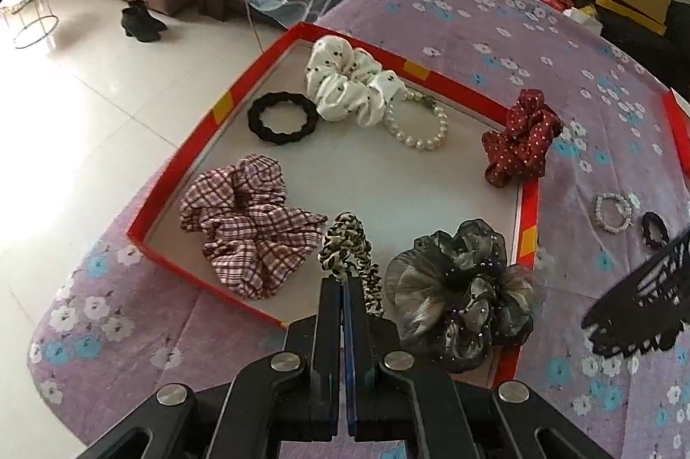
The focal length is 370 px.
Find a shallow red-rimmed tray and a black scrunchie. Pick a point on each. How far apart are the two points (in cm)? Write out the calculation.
Shallow red-rimmed tray: at (402, 192), depth ≈ 28.3 cm
Black scrunchie: at (273, 98), depth ≈ 29.8 cm
Difference across the image ≈ 13.1 cm
Depth difference = 29.8 - 28.3 = 1.5 cm
Straight-line distance = √(difference across the image² + depth difference²) = √(13.1² + 1.5²) = 13.2 cm
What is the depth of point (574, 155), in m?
0.36
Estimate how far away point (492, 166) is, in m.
0.30
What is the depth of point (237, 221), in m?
0.21
